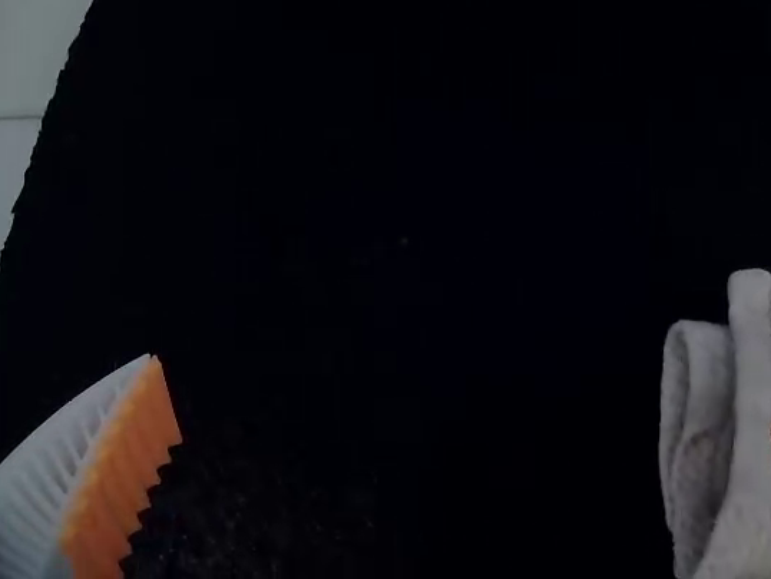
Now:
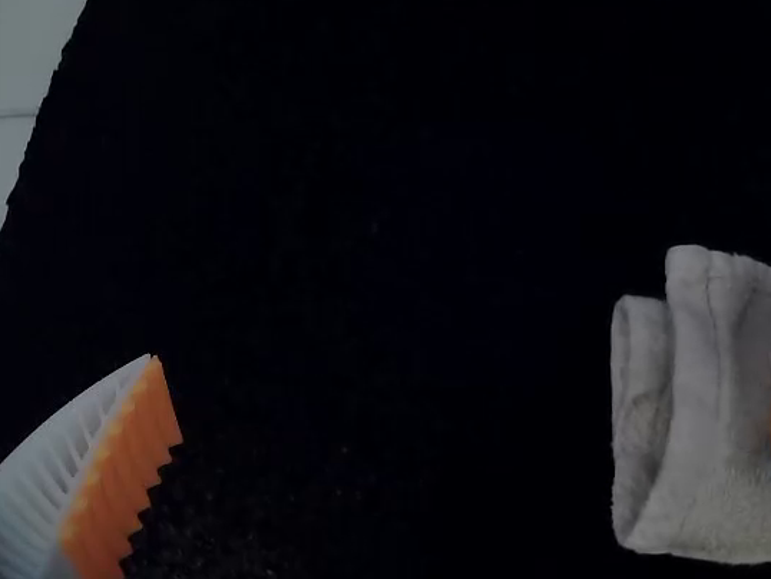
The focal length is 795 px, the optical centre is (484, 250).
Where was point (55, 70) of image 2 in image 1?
[61, 70]
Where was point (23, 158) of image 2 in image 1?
[29, 164]
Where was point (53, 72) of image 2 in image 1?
[60, 72]
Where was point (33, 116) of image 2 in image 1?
[39, 119]
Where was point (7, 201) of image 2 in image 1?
[13, 209]
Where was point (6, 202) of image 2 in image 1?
[12, 211]
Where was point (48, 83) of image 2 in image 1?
[54, 84]
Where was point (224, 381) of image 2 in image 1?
[243, 405]
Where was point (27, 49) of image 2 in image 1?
[33, 47]
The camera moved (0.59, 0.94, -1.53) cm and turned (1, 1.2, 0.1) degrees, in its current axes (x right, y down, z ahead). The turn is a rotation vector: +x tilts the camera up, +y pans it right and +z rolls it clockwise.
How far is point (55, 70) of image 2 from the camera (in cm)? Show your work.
Match in image 1: (61, 70)
Lens distortion: too large to triangulate
Depth by eye ~ 29.9 cm
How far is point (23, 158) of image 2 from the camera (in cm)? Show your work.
Match in image 1: (29, 164)
Lens distortion: too large to triangulate
Depth by eye ~ 28.1 cm
